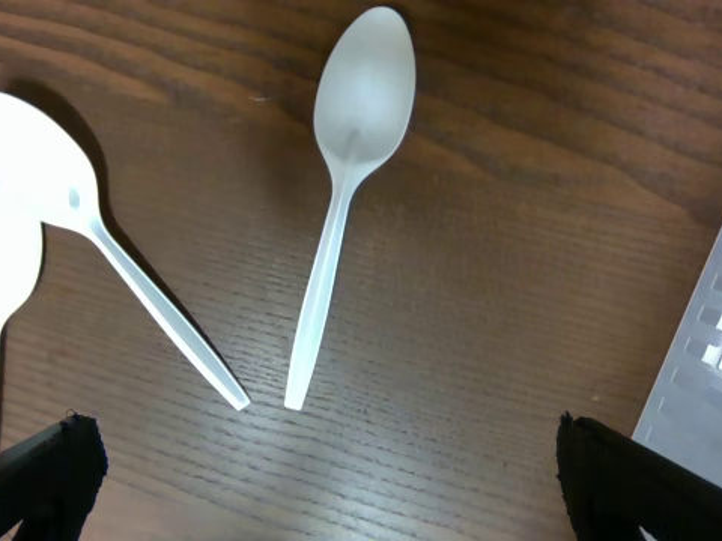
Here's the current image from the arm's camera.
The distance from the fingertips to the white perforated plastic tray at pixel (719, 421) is 16.6 centimeters.
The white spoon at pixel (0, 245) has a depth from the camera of 21.5 centimeters.
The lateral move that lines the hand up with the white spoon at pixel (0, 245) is 14.3 centimeters to the left.
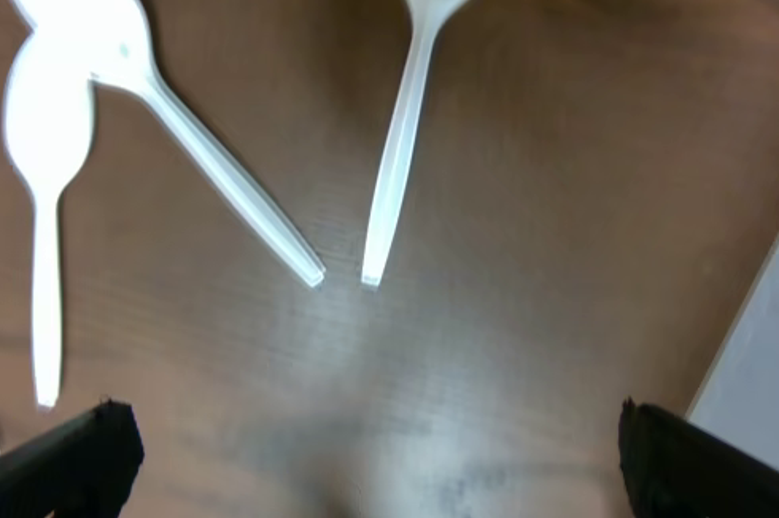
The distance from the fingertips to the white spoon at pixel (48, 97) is 19.5 centimeters.
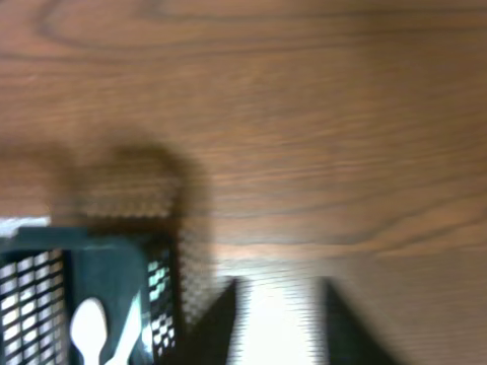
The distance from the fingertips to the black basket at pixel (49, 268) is 29.3 centimeters.
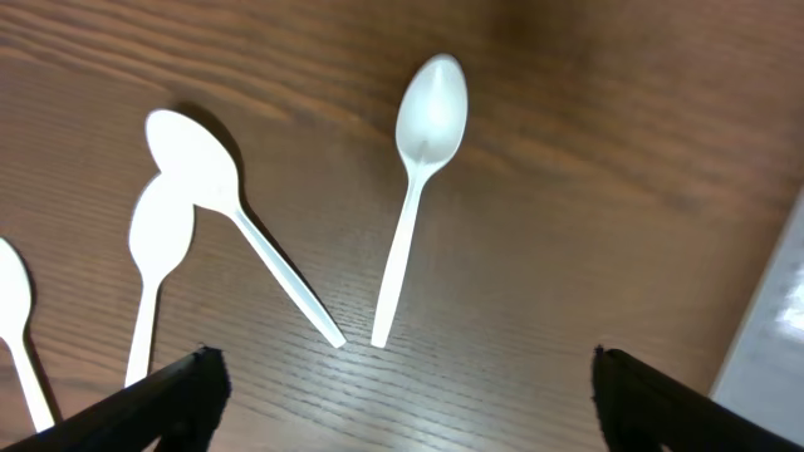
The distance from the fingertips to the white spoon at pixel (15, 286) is 28.6 centimeters.
